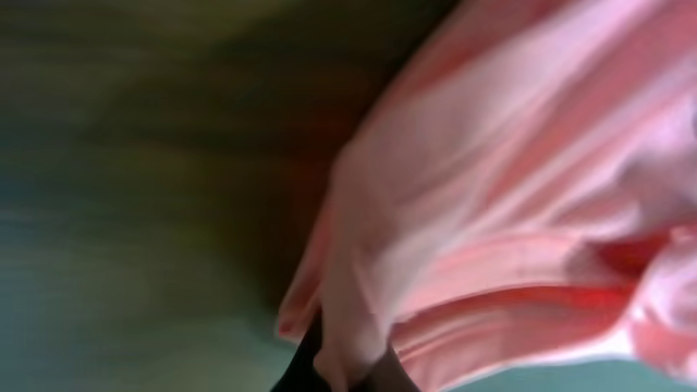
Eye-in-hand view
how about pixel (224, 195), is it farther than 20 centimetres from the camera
no
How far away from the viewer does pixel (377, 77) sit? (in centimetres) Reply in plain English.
Around 9.5 centimetres.
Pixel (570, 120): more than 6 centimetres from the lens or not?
yes
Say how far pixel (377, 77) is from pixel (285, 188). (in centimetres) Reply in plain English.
The distance is about 3.8 centimetres.
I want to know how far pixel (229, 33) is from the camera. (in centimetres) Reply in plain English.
7.7 centimetres or so.
